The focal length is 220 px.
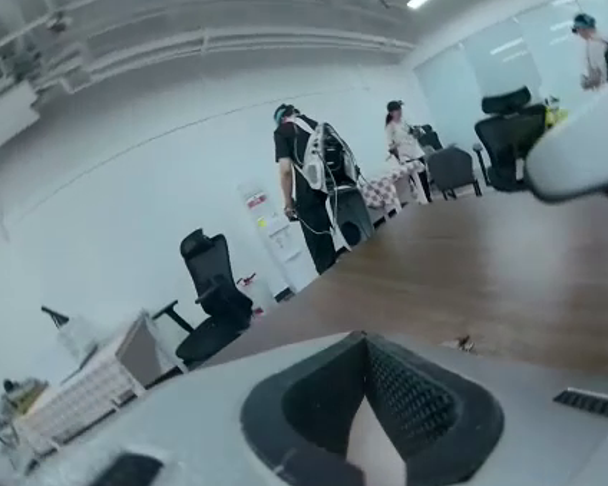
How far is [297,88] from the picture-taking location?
2467 mm

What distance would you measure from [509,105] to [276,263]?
239.6 cm

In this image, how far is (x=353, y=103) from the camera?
9.209 feet

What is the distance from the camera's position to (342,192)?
4.322 ft

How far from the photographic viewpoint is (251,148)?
2270 mm

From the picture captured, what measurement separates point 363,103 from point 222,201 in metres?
2.525

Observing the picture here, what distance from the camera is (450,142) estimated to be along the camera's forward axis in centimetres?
320.4

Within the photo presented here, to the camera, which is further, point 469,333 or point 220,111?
point 220,111

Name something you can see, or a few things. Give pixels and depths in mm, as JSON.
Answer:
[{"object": "table", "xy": [476, 278], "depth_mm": 303}]

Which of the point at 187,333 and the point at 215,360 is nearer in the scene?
the point at 215,360

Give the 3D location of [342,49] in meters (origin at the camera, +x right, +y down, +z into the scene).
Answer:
(0.440, -3.145, 2.729)

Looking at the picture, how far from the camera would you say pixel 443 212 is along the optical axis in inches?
23.51

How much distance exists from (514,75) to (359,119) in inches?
104.70

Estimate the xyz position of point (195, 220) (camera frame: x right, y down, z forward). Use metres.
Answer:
(-1.048, -0.206, 2.078)

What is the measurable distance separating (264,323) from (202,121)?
2.299 meters

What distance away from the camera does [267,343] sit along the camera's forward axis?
485mm

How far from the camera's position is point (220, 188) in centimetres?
216.1
